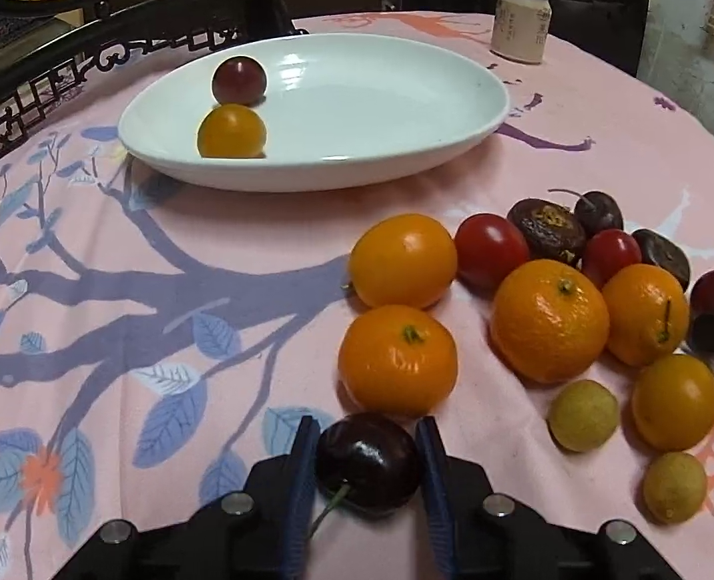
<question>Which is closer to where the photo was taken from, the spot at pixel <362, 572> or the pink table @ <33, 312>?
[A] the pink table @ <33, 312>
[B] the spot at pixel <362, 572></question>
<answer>B</answer>
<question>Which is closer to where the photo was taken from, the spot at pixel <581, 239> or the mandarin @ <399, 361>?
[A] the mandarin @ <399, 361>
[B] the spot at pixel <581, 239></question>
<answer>A</answer>
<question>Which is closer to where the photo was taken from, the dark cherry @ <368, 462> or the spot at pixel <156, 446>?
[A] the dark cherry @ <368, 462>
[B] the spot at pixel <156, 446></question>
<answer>A</answer>
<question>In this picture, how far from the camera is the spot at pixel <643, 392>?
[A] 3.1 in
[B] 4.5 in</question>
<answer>B</answer>
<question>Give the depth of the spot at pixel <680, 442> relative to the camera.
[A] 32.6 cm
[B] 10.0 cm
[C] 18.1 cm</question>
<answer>B</answer>
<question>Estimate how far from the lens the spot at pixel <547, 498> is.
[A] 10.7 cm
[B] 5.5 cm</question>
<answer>A</answer>
